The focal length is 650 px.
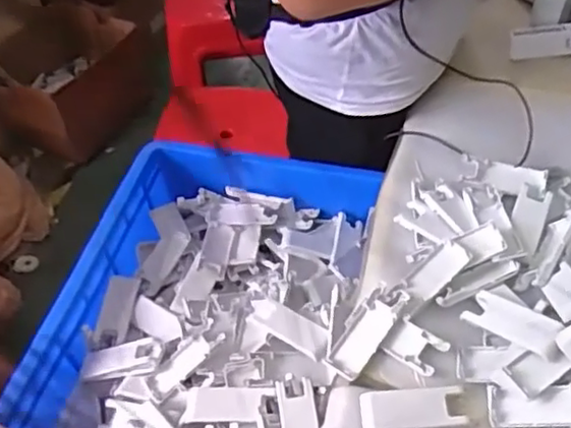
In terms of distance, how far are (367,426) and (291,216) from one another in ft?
1.316

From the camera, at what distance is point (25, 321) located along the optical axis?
1.615 metres

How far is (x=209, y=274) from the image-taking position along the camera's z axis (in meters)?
0.879

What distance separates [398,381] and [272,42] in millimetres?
479

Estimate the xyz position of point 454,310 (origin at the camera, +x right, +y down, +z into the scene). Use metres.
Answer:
(0.174, 0.100, 0.657)

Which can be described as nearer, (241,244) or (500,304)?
(500,304)

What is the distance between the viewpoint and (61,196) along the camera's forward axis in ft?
5.526

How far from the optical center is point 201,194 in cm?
96.4

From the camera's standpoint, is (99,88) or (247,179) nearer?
(247,179)

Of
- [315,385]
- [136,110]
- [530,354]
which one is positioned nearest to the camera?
[530,354]

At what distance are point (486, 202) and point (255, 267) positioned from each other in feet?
1.059

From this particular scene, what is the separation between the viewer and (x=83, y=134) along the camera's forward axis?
5.706 ft

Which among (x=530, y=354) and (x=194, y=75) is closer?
(x=530, y=354)

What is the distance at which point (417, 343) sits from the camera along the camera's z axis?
64.2 centimetres

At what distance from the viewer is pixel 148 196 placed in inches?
37.43

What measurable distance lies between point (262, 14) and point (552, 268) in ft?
1.613

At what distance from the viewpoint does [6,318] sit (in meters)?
1.593

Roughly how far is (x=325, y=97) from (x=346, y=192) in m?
0.140

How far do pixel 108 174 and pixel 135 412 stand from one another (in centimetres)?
107.4

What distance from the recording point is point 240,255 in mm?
902

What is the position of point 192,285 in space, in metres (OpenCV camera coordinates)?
(-0.121, 0.095, 0.873)

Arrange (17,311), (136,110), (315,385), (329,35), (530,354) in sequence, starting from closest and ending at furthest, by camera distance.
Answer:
(530,354)
(315,385)
(329,35)
(17,311)
(136,110)

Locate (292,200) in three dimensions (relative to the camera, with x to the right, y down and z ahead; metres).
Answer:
(0.012, -0.018, 0.955)
